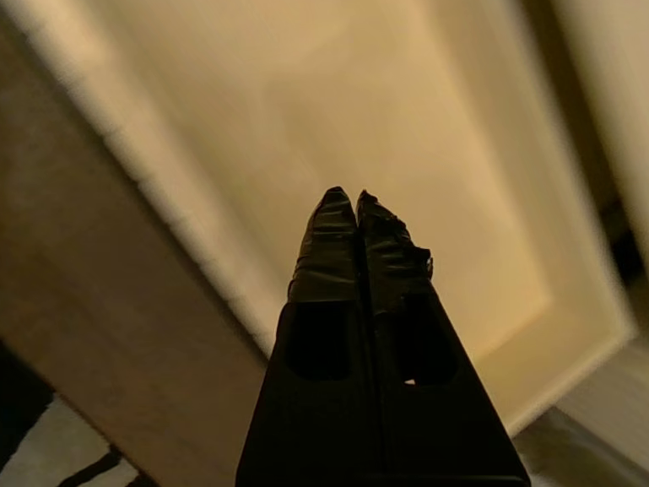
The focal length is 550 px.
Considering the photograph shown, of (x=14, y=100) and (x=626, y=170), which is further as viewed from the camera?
(x=14, y=100)

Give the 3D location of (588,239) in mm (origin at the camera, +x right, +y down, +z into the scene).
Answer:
(151, -2, 318)

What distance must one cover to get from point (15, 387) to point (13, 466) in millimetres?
99

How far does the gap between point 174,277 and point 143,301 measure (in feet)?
0.153

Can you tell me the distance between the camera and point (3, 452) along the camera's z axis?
61.8 cm

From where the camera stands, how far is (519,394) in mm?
371

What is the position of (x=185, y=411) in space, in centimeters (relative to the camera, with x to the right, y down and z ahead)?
(-18.1, 21.8, 70.3)

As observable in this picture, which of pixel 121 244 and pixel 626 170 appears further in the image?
pixel 121 244

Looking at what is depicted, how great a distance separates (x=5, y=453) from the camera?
0.619 m

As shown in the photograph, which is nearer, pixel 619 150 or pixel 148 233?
pixel 619 150

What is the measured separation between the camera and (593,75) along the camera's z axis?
0.924 ft

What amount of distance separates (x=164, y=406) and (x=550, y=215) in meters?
0.541

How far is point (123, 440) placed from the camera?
2.225 feet

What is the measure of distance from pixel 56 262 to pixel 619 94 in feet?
1.831

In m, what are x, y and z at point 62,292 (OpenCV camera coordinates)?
(-0.298, 0.056, 0.609)

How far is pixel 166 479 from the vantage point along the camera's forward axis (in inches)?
28.18

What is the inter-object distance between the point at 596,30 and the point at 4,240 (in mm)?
574

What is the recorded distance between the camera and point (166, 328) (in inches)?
26.27

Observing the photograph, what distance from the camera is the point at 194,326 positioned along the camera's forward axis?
68.1 centimetres

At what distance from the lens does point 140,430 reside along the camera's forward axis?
0.686 meters

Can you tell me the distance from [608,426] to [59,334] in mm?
575
